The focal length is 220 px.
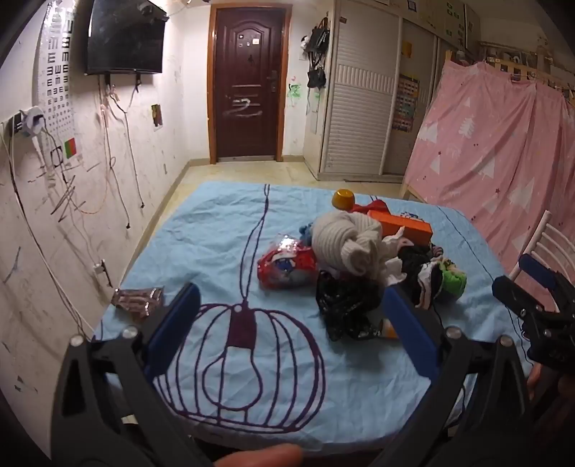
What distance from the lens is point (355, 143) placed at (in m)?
2.110

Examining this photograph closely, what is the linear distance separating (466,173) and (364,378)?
1662 millimetres

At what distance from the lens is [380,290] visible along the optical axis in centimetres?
18.8

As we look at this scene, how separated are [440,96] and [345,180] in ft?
4.489

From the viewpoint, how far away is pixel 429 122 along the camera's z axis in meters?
1.451

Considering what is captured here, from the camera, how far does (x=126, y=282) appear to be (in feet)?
0.656

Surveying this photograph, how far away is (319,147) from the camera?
2.131m

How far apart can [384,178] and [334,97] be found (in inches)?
44.25

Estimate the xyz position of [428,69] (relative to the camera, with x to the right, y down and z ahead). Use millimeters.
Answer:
(1578, -1811, 1669)

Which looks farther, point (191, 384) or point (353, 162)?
point (353, 162)

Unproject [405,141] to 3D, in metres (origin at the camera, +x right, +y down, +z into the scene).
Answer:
(1.339, -1.005, 2.205)

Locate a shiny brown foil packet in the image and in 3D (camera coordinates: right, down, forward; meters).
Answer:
(138,300), at (-0.152, 0.073, 0.175)

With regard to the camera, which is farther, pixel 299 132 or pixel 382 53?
pixel 299 132

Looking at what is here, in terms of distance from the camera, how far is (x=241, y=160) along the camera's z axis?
2647 millimetres

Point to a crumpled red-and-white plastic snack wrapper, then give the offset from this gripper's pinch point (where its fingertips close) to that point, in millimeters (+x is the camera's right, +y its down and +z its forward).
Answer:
(287,268), offset (-3, 5, 86)

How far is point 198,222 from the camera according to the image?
30.4cm

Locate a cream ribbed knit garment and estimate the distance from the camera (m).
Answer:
[344, 240], 0.191 m

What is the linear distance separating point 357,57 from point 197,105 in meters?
1.785

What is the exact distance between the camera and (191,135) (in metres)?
2.293
